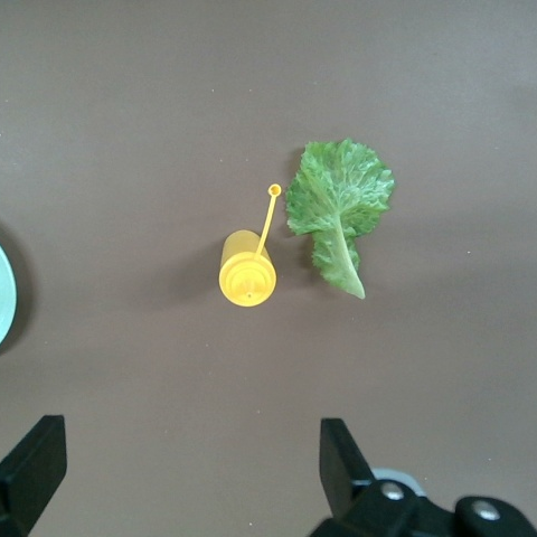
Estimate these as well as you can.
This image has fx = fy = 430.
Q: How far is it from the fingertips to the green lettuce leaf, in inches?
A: 14.1 inches
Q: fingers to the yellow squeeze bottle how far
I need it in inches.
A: 7.7 inches
